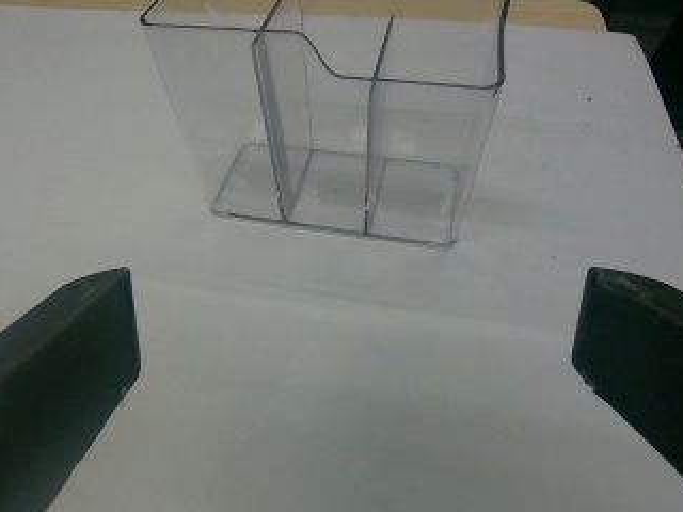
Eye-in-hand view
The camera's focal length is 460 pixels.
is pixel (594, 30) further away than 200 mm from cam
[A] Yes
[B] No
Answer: [A] Yes
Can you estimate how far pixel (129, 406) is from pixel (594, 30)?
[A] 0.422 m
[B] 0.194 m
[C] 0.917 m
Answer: [A] 0.422 m
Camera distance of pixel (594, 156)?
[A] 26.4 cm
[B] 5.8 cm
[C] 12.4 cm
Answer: [A] 26.4 cm
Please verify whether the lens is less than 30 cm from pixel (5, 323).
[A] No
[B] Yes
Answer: [B] Yes
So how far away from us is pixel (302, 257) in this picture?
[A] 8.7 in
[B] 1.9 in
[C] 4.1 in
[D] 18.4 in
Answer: [A] 8.7 in
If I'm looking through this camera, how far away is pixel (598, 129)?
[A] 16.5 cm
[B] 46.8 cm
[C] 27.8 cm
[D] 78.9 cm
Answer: [C] 27.8 cm
